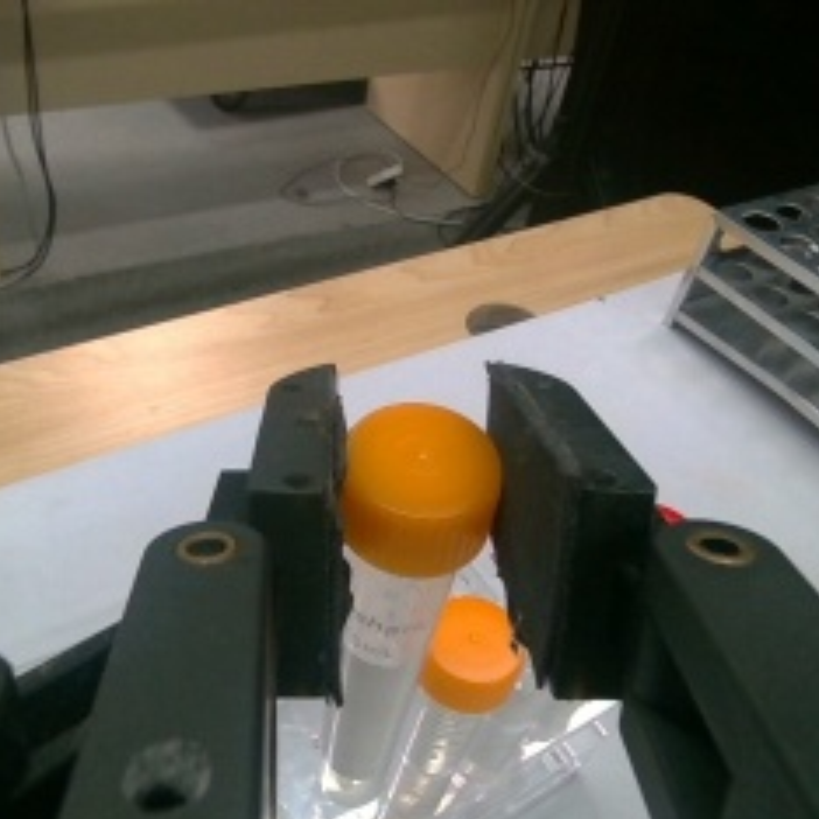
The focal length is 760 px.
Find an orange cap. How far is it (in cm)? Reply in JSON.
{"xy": [421, 491], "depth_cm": 9.6}
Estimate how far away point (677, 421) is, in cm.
38.0
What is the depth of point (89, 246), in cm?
165.4
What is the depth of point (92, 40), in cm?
128.9
